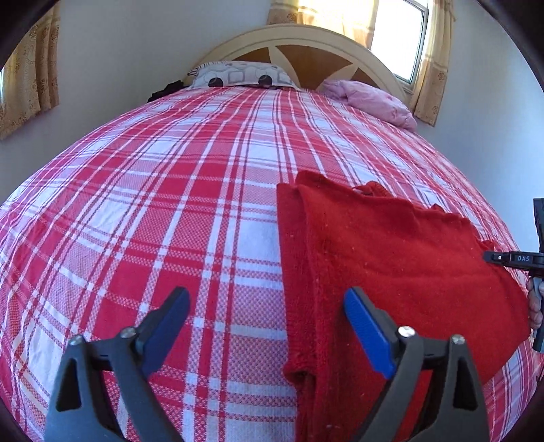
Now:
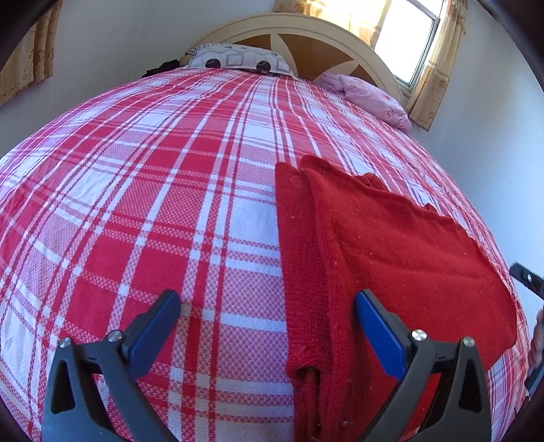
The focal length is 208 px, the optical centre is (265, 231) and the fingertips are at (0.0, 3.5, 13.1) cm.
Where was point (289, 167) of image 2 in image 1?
[290, 187]
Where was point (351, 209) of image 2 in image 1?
[346, 222]
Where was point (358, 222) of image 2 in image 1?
[353, 234]
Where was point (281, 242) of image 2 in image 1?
[282, 260]
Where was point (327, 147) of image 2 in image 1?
[329, 159]
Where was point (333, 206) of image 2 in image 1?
[325, 221]
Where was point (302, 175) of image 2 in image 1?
[298, 193]
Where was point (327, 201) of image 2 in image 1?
[319, 217]
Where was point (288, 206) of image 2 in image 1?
[287, 225]
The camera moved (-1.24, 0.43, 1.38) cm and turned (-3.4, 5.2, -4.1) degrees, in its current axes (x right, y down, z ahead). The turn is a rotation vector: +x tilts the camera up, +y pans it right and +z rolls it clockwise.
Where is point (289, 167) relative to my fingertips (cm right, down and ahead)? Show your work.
In image 1: (290, 187)
Lens distortion: too large to triangulate
Depth ~ 17.8 cm
Right of the camera ~ 2.2 cm
Down from the camera ~ -5.7 cm
From the fingertips = (right, down, depth) - fingertips = (2.2, -5.7, 17.8) - (0.0, 3.5, 13.1) = (2.2, -9.2, 4.7) cm
If I closed now, would that point be between the fingertips? no
